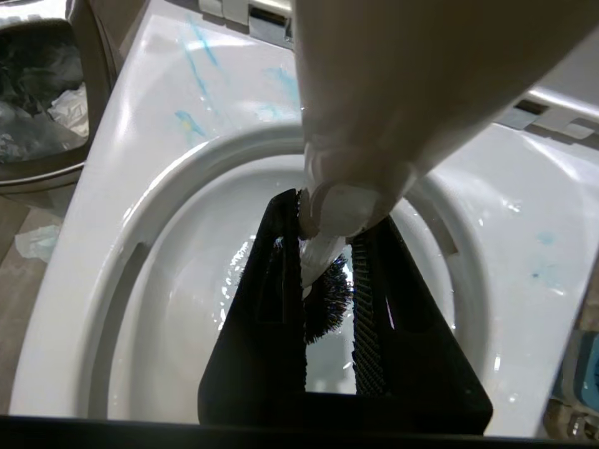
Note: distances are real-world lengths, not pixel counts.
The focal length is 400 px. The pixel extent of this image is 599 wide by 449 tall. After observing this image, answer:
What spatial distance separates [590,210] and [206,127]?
0.998 feet

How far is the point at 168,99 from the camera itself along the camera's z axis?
31.1cm

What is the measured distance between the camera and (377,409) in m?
0.07

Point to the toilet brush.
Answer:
(342,209)

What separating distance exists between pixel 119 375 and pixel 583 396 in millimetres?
559

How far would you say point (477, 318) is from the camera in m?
0.32

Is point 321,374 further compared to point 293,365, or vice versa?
point 321,374

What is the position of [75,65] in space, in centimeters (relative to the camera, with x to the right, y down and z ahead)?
(-30.8, -21.9, 53.7)

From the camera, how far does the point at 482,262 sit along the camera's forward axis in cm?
31.0

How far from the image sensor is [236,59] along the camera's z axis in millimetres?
317

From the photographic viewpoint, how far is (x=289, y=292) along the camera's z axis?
0.298 ft

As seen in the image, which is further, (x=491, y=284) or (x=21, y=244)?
(x=21, y=244)

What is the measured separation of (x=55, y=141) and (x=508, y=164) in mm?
491

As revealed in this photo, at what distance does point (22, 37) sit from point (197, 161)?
351mm

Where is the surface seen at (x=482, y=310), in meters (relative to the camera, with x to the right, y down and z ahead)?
(0.138, 0.065, 0.309)

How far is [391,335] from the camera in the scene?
82mm

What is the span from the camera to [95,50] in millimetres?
453

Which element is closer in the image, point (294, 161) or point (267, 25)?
point (267, 25)
